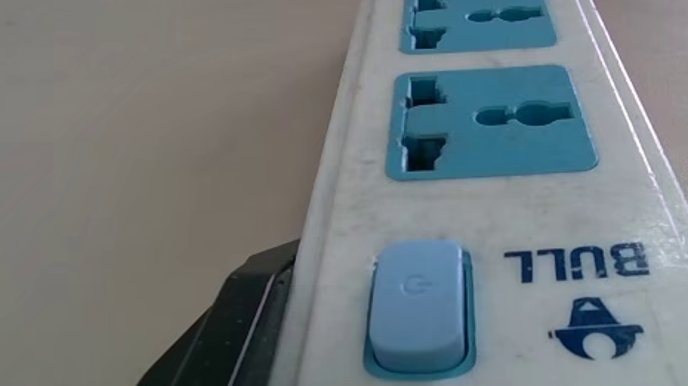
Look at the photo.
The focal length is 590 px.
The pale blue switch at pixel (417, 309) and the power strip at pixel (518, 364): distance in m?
Just about 0.013 m.
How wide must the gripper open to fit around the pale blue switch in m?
roughly 0.011 m
